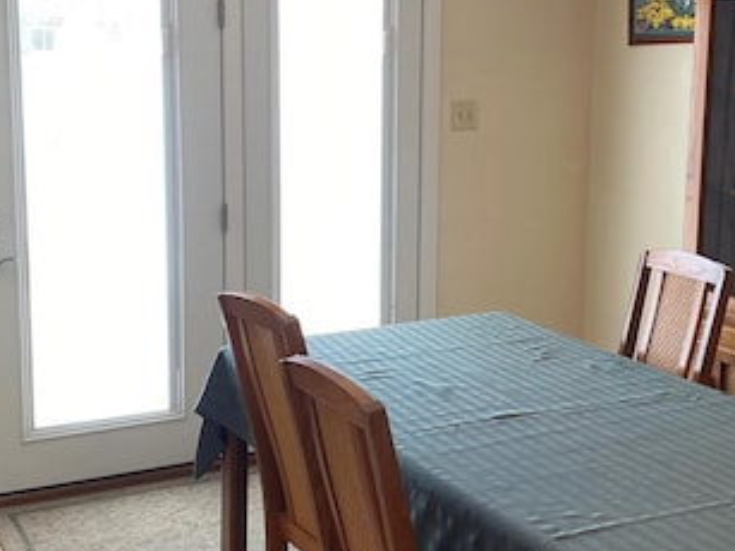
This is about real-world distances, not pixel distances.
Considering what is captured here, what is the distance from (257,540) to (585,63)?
233 cm

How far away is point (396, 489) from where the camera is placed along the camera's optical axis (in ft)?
6.17

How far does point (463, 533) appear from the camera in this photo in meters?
2.07

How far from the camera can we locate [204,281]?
414 centimetres

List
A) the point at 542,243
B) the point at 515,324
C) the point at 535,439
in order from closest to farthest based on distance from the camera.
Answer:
the point at 535,439 < the point at 515,324 < the point at 542,243

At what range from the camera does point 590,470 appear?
222 centimetres

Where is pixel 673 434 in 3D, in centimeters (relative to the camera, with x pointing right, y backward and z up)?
(63, -243, -33)

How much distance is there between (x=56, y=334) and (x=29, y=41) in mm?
975

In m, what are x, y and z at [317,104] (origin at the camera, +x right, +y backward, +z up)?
(-0.18, -4.24, 0.62)

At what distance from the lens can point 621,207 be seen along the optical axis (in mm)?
4667

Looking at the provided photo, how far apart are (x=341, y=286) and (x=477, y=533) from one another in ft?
7.97

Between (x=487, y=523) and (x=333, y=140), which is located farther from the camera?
(x=333, y=140)

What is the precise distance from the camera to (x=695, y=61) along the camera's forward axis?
3.67m

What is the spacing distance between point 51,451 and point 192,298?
0.70 metres

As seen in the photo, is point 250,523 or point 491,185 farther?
point 491,185

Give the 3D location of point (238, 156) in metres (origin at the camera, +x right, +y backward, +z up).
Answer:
(-0.46, -4.11, 0.42)

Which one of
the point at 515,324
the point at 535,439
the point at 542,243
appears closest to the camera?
the point at 535,439

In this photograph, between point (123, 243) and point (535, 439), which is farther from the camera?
point (123, 243)

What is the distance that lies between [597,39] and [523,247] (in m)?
0.89

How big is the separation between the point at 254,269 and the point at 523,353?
1.42 metres

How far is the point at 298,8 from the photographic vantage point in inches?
163

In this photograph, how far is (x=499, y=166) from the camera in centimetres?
462

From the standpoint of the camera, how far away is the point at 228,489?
328cm
